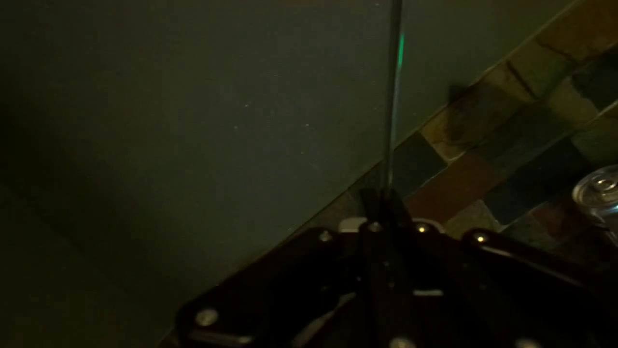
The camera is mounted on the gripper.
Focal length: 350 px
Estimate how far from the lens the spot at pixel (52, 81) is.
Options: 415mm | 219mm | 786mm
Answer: 415mm
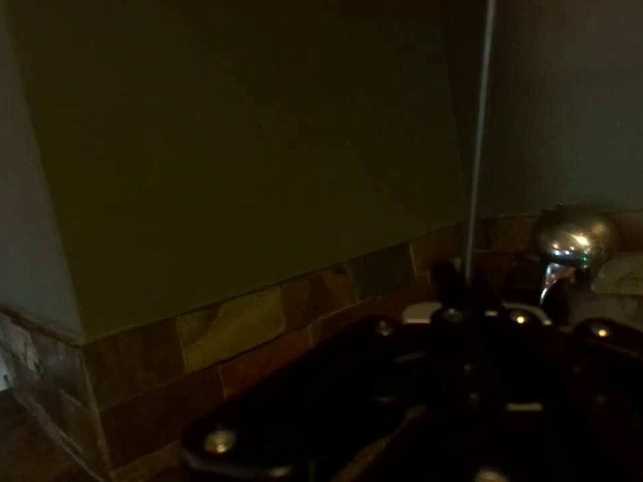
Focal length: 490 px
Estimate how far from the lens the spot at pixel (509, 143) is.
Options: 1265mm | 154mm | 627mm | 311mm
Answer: 627mm
